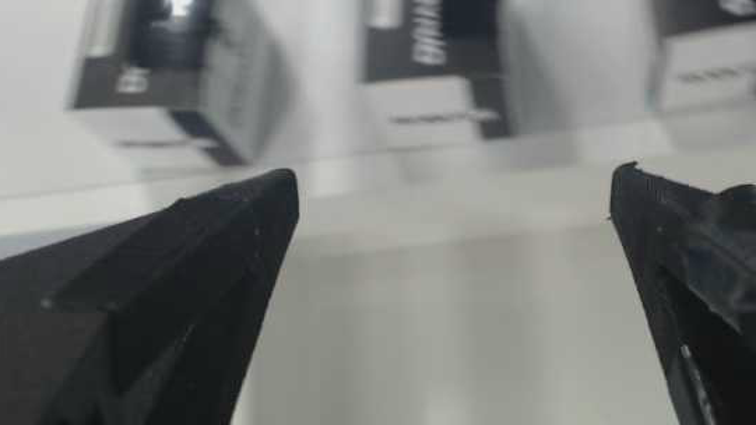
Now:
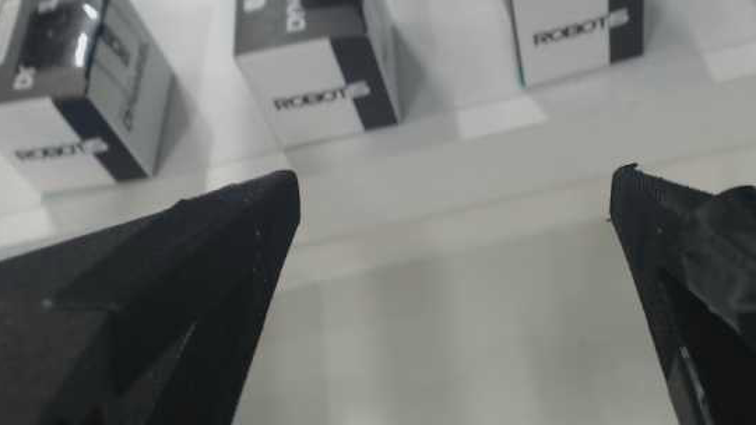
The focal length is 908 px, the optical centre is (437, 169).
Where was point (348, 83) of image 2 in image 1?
[471, 110]
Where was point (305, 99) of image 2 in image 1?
[423, 119]
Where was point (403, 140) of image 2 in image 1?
[517, 154]
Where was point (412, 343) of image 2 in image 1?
[501, 328]
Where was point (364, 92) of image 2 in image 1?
[485, 116]
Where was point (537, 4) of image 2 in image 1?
[688, 52]
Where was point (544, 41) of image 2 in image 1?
[688, 80]
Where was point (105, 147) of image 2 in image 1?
[212, 144]
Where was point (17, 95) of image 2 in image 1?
[126, 101]
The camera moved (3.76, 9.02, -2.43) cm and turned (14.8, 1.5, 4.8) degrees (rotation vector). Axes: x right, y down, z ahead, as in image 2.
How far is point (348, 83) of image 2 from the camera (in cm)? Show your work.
In image 1: (471, 110)
Lens distortion: small
Without the rotation = (471, 110) rotated by (-14.8, -1.5, -4.8) degrees = (452, 345)
Parallax in y = 345 - 83 = 262 px
Pixels from centre = 345 - 169 = 176 px
Depth = (focal length * move down - pixels from centre * move ahead) / parallax = (908 * 9.02 - 176 * (-2.43)) / 262 = (8190.16 - (-427.68)) / 262 = 8617.84 / 262 = 32.9 cm
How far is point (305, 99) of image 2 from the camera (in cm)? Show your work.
In image 1: (423, 119)
Lens distortion: small
Without the rotation = (423, 119) rotated by (-14.8, -1.5, -4.8) degrees = (404, 358)
Parallax in y = 358 - 99 = 259 px
Pixels from centre = 358 - 169 = 189 px
Depth = (focal length * move down - pixels from centre * move ahead) / parallax = (908 * 9.02 - 189 * (-2.43)) / 259 = (8190.16 - (-459.27)) / 259 = 8649.43 / 259 = 33.4 cm
